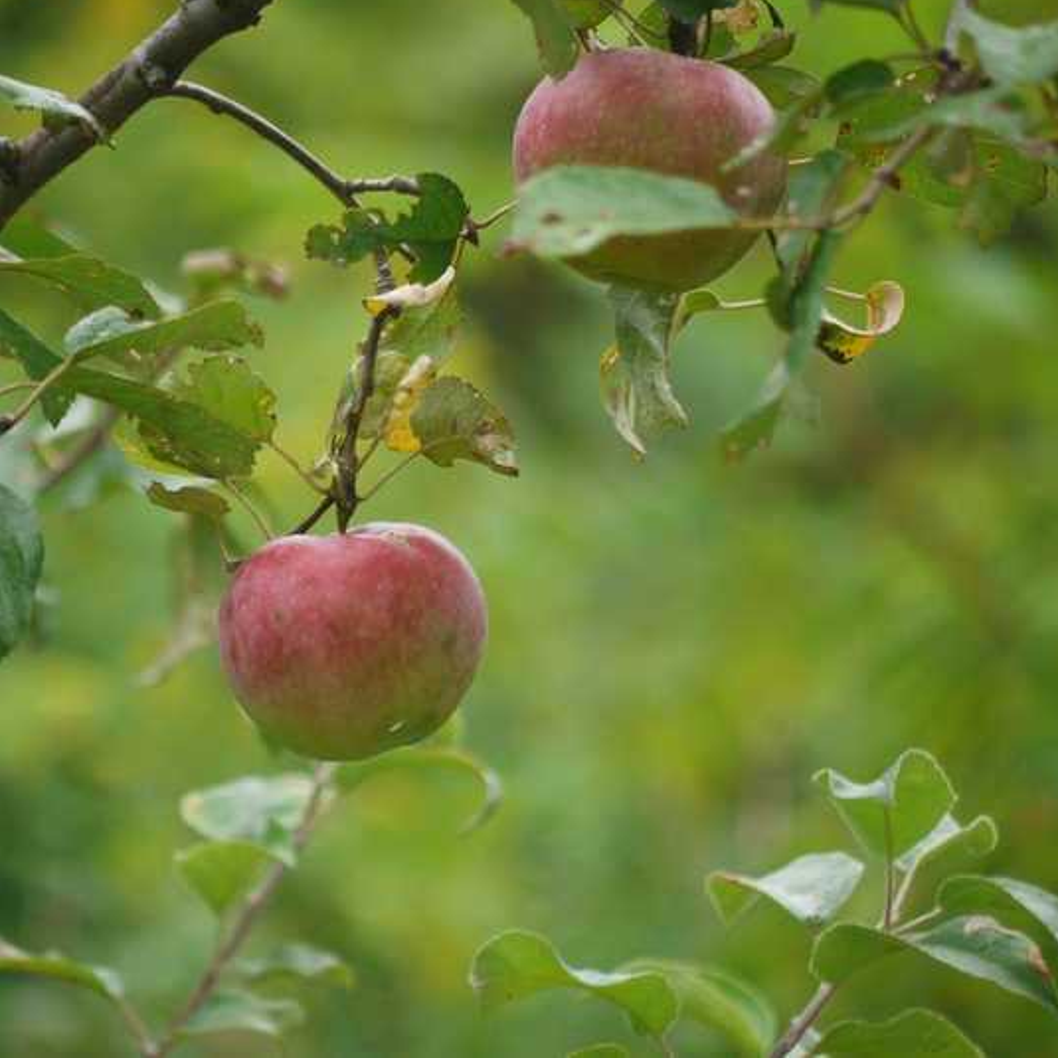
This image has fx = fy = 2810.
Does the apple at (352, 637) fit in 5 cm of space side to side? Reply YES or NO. NO
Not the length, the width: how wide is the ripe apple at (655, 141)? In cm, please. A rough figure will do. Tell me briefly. About 7 cm.
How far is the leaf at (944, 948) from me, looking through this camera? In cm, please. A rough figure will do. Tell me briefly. Close to 75 cm.
